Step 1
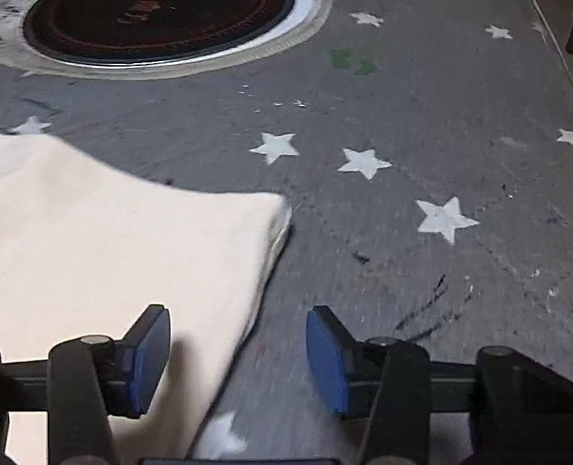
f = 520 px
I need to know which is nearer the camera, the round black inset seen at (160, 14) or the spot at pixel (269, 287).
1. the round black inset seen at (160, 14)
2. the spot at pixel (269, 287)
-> 2
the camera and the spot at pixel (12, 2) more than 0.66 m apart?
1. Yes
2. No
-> 2
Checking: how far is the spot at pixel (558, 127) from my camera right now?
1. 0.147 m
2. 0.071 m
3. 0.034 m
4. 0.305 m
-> 4
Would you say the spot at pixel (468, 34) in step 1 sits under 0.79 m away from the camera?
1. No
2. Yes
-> 2
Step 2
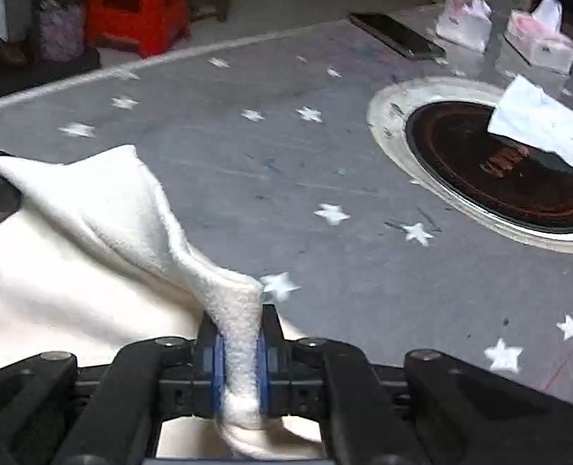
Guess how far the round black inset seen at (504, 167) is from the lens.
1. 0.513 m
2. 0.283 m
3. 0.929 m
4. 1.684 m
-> 1
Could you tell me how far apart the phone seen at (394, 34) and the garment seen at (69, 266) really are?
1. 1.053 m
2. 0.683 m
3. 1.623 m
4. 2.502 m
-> 2
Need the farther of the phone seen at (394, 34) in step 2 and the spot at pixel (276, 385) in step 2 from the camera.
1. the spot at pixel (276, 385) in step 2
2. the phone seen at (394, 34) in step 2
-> 2
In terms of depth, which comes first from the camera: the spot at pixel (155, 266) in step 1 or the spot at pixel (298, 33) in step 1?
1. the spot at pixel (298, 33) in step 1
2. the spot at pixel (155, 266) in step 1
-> 2
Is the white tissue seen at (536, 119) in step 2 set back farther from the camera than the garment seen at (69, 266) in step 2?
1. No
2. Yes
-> 2
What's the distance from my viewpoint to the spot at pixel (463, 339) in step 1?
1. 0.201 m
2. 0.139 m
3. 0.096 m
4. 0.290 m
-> 1
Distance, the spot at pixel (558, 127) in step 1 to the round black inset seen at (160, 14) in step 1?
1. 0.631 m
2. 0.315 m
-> 2
